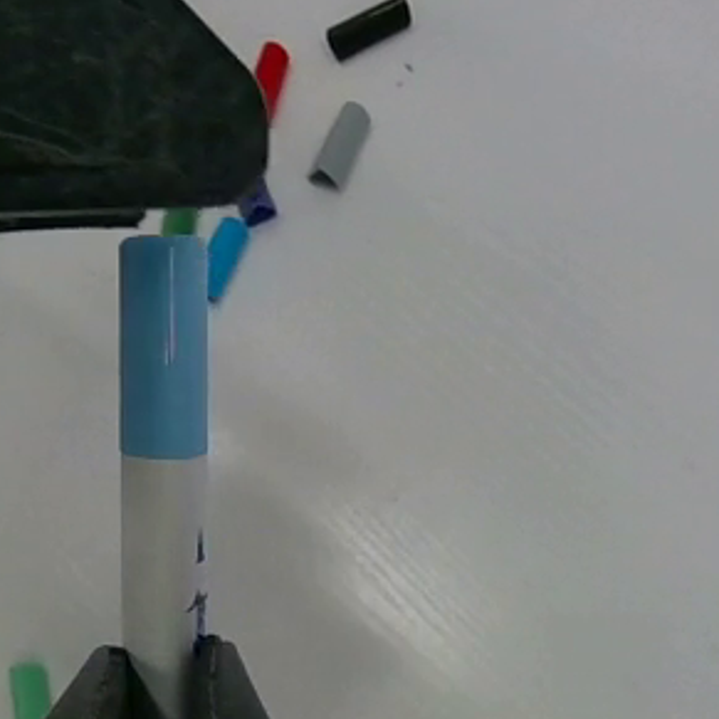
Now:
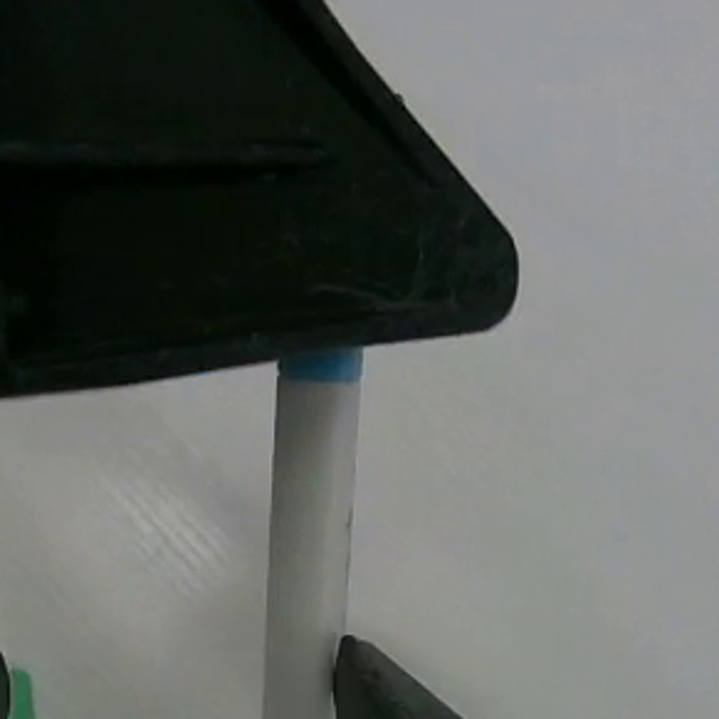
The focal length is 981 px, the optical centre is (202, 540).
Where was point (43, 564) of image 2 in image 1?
[50, 547]
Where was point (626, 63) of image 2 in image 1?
out of view
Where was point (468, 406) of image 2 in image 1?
[499, 330]
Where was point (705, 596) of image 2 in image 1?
out of view
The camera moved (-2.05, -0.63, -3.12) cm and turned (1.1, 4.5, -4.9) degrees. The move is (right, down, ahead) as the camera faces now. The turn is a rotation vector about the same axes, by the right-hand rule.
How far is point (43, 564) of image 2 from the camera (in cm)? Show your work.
Same point in image 1: (50, 547)
Lens distortion: small
Without the rotation = (50, 547) rotated by (-1.1, -4.5, 4.9) degrees = (-31, 550)
Disparity in x = -31 - 43 = -74 px
Pixels from centre = -31 - 202 = -233 px
Depth = (focal length * move right - pixels from centre * move ahead) / disparity = (981 * (-2.05) - (-233) * (-3.12)) / (-74) = (-2011.05 - 726.96) / (-74) = -2738.01 / (-74) = 37.0 cm
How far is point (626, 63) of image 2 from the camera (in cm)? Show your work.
Same point in image 1: out of view, so can't triangulate
Depth by eye: about 40.2 cm
